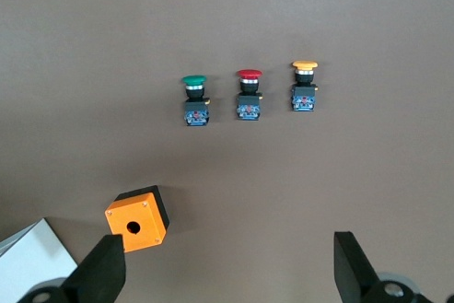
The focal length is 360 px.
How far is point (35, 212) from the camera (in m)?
0.627
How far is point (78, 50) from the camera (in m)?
0.575
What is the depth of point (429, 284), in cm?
66.8
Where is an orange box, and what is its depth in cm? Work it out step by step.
Pixel: (136, 215)
Opposite edges: (128, 192), (147, 247)
Size in the image = sqrt((147 - 128)**2 + (247 - 192)**2) = 58 px
True size ~ 9.7 cm
Depth = focal length * true size / size in the image = 360 * 9.7 / 58 = 60.2 cm
